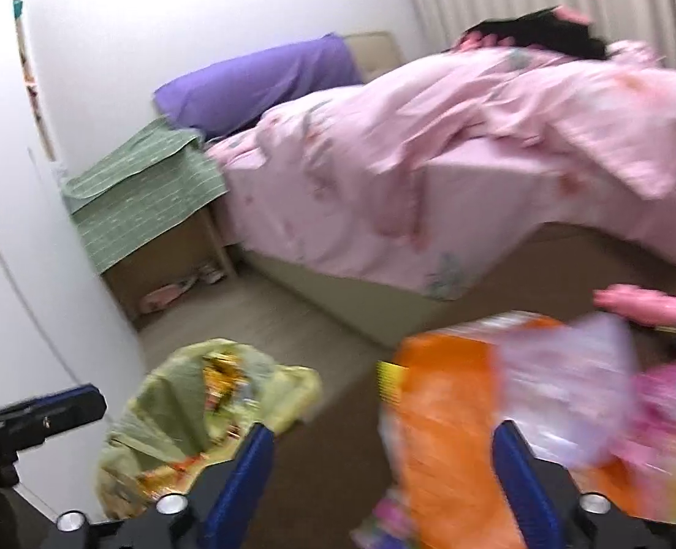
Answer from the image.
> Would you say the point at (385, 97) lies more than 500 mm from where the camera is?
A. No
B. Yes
B
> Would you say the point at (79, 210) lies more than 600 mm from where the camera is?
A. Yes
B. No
A
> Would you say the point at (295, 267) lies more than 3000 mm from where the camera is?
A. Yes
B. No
B
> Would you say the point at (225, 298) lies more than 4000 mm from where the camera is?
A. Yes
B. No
B
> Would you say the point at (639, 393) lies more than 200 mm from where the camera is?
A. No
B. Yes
A
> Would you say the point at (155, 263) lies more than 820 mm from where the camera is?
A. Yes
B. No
A
